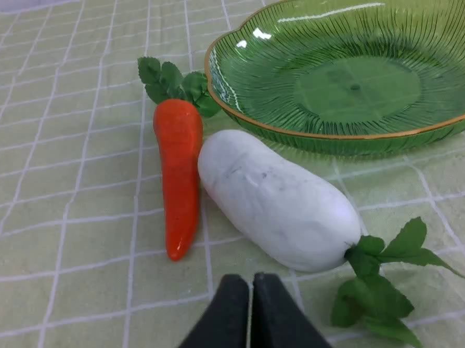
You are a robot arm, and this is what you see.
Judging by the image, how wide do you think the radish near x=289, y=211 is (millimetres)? 49
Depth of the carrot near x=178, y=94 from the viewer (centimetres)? 37
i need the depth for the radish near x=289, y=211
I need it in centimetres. 24
